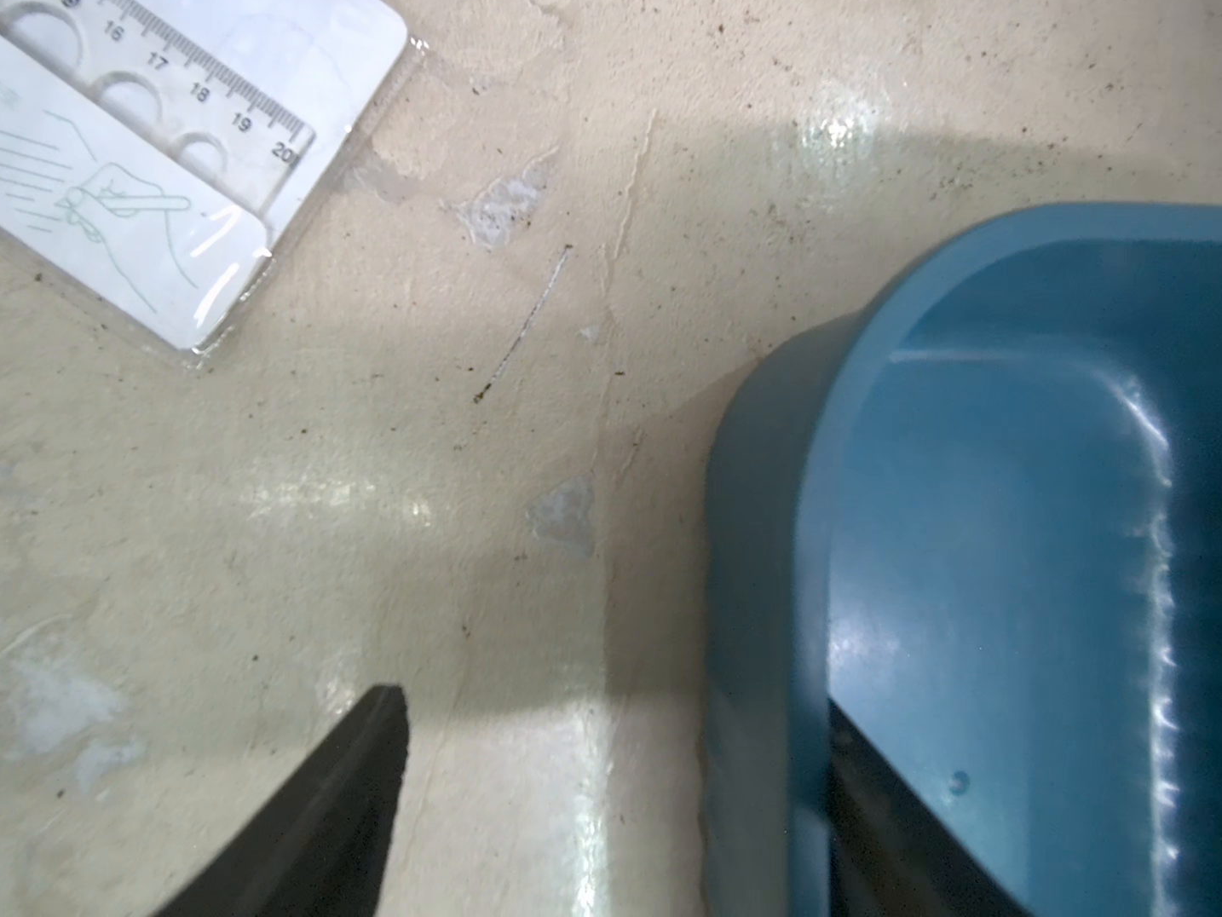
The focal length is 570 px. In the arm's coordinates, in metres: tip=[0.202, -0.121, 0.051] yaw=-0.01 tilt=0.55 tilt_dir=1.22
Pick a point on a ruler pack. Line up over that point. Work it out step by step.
Ruler pack: pixel (118, 62)
Spot straight below the gripper: (576, 633)
Offset right in the picture ≈ -0.090 m
Offset up in the picture ≈ 0.112 m
Picture right, in the arm's axes = (cos(yaw), sin(yaw)) = (cos(-0.01), sin(-0.01)) = (1.000, -0.010)
Picture up, in the arm's axes = (-sin(yaw), cos(yaw)) = (0.010, 1.000)
Move = offset right · picture right + offset up · picture up = -0.090 · (1.000, -0.010) + 0.112 · (0.010, 1.000) = (-0.089, 0.113) m
New position = tip + move = (0.202, -0.121) + (-0.089, 0.113) = (0.113, -0.008) m
Distance to move = √((-0.089)² + 0.113²) = 0.144 m
Lined up before the move (within 0.02 m)? 0.144 ≥ 0.02, so no
